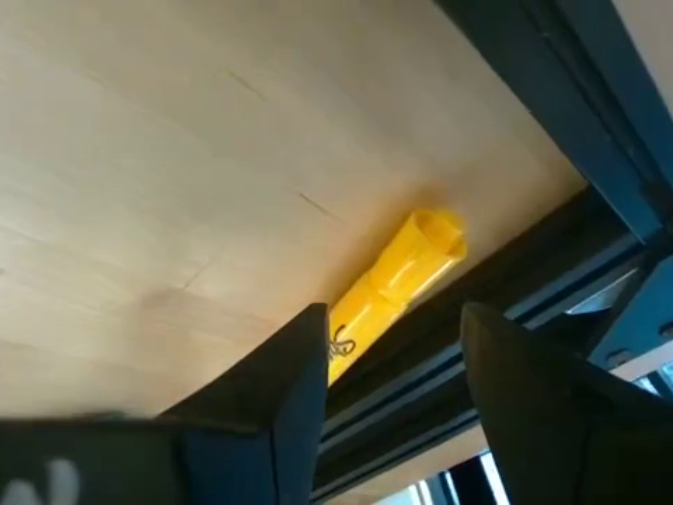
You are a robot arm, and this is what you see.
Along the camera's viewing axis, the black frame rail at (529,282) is 136mm out.
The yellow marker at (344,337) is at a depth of 136mm.
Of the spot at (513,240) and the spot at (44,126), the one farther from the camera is the spot at (513,240).
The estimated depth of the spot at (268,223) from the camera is 113mm.
